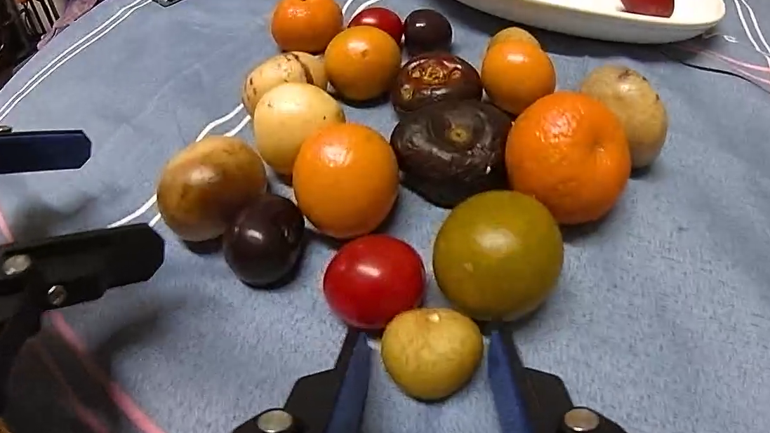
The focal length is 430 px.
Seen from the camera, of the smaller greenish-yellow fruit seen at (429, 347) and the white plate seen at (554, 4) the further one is the white plate.
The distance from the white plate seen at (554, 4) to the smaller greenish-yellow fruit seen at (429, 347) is nineteen centimetres.
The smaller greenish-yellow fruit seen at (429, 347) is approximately three centimetres in width.
